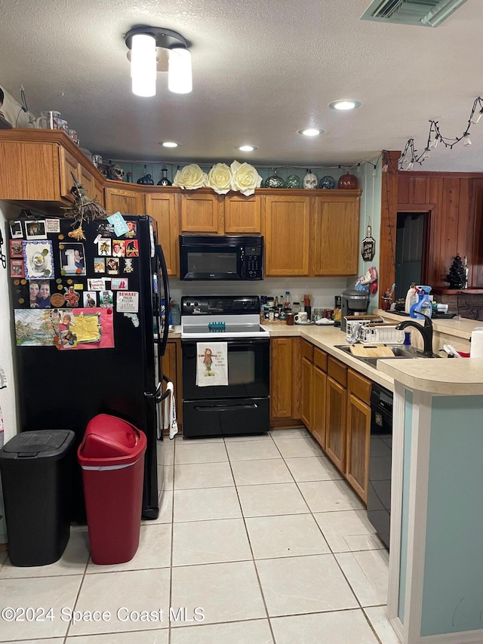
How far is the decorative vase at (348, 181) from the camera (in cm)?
403.9
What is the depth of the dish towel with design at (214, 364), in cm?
359.8
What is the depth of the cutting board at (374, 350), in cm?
281.4
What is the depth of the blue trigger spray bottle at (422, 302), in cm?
307.4
